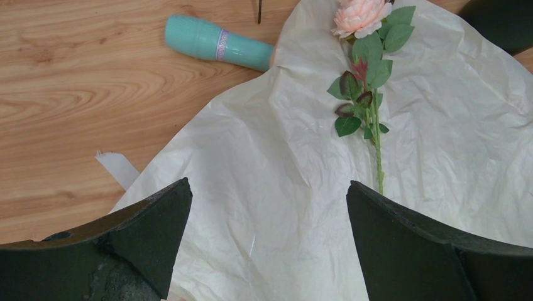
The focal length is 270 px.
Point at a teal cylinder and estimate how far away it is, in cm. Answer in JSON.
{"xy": [197, 37], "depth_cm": 30.8}
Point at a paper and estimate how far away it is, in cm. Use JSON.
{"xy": [261, 156], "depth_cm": 30.8}
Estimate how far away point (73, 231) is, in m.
0.08
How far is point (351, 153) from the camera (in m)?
0.35
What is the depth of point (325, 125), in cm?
34.6
